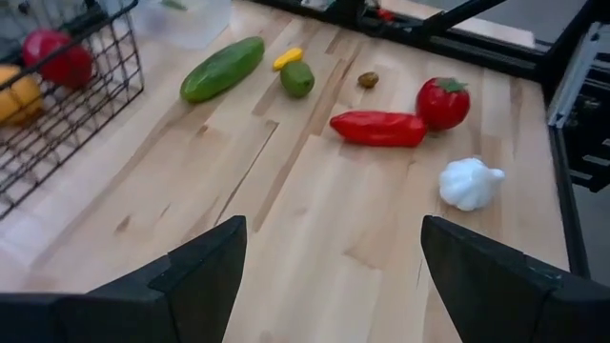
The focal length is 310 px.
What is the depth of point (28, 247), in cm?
28.9
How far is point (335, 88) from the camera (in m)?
0.467
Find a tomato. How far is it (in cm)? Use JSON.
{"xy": [443, 96], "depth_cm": 38.9}
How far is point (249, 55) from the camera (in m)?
0.450
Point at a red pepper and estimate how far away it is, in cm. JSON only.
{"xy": [369, 128], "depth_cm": 38.7}
